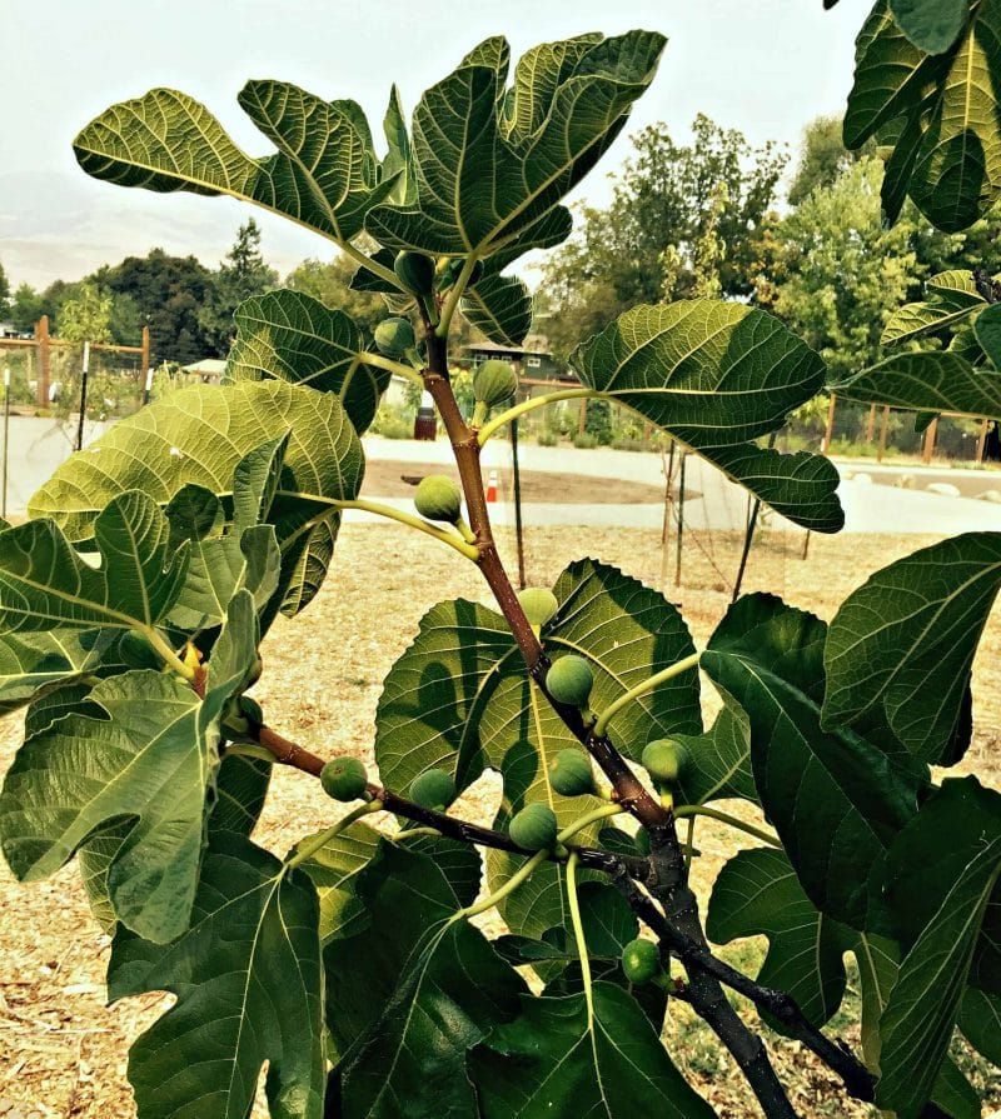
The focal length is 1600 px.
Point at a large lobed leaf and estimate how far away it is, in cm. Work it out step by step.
Position in the image: (511, 714)
Endpoints: (398, 789), (668, 605)
Apparent span = √((668 − 398)² + (789 − 605)²) = 327 px
Real span ≈ 25.6 cm
Depth = focal length × real span / apparent span = 1600 × 25.6 / 327 = 125.3 cm
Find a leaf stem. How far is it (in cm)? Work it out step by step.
Position in the image: (579, 937)
Endpoints: (571, 852), (592, 1028)
Apparent span = √((592 − 571)² + (1028 − 852)²) = 177 px
Real span ≈ 11.7 cm
Depth = focal length × real span / apparent span = 1600 × 11.7 / 177 = 105.8 cm
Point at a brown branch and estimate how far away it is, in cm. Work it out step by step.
Position in the image: (511, 595)
Endpoints: (424, 325), (653, 832)
Apparent span = √((653 − 424)² + (832 − 325)²) = 556 px
Real span ≈ 38.5 cm
Depth = focal length × real span / apparent span = 1600 × 38.5 / 556 = 110.8 cm
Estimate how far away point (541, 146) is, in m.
0.99
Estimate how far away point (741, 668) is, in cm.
109.2
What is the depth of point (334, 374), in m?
1.20
